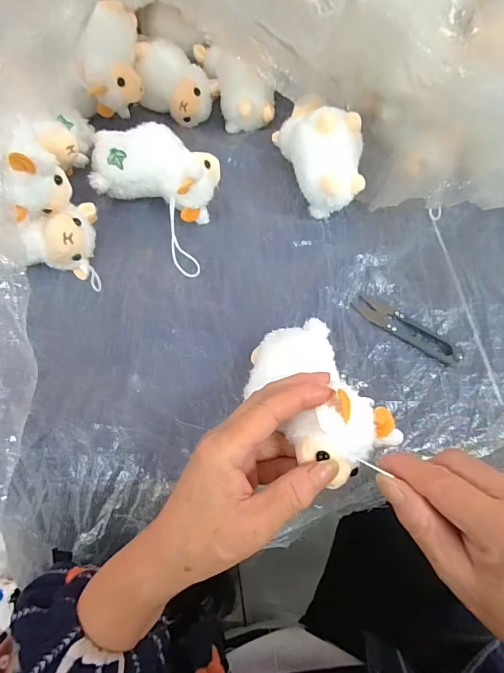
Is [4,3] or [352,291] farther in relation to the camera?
[352,291]

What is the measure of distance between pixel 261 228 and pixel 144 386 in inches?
7.67

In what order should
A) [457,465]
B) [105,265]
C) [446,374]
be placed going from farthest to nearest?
[105,265] → [446,374] → [457,465]

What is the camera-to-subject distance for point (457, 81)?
28.6cm

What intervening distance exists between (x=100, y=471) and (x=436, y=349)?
0.30 metres

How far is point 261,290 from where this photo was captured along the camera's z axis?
0.38 meters

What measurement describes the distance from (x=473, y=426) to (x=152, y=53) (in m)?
0.49

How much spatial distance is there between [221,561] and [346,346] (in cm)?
20.9

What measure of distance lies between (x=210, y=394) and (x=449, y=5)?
0.36 metres

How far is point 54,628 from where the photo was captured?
0.735 feet

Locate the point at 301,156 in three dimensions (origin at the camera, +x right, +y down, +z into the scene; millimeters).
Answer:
(46, -168, 377)

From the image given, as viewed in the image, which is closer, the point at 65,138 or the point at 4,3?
the point at 4,3

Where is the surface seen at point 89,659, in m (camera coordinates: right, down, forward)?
(-0.087, 0.173, 0.216)

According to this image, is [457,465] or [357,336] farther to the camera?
[357,336]

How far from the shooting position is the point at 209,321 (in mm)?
363

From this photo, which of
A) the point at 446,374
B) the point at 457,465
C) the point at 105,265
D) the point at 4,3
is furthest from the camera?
the point at 105,265

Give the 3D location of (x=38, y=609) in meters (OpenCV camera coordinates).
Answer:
(-0.123, 0.158, 0.233)

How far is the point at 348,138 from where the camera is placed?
362 millimetres

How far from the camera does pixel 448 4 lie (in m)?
0.31

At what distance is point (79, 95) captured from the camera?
1.380ft

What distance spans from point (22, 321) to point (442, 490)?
0.946 feet

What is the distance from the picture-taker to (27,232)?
340mm

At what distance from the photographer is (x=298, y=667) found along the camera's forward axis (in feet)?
0.99
